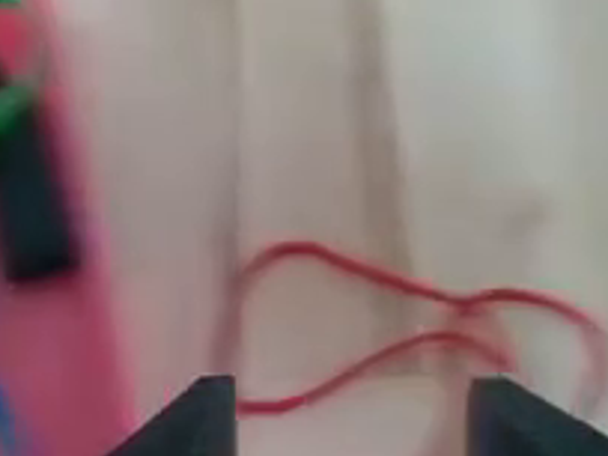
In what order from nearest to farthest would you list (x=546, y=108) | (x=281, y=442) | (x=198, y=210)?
(x=281, y=442)
(x=198, y=210)
(x=546, y=108)

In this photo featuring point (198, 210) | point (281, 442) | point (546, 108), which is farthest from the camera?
point (546, 108)

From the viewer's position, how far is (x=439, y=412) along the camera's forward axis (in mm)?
231

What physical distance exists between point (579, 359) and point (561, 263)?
1.04 inches

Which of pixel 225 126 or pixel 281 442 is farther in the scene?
pixel 225 126

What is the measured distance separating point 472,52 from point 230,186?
0.084 metres

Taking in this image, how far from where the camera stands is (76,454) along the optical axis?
0.727 ft

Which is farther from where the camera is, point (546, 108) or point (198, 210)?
point (546, 108)

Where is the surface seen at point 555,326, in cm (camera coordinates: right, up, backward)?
(6.3, -2.5, -24.3)

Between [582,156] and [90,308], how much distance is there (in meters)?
0.139

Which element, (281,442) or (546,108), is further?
(546,108)

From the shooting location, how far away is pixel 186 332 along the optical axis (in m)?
0.238

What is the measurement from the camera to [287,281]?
0.808 ft

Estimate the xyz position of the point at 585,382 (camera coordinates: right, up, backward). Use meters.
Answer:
(0.068, -0.038, -0.236)

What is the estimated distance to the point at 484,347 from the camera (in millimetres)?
240

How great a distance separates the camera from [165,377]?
232 millimetres

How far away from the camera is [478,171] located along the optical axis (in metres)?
0.266

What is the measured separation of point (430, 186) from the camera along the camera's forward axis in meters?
0.262

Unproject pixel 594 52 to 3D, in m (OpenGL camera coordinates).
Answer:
(0.085, 0.051, -0.288)

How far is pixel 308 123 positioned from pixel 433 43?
48 millimetres

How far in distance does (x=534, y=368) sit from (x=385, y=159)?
6.9 cm

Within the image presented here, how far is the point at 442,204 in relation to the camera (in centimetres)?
26.0

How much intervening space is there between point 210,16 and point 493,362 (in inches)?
5.18
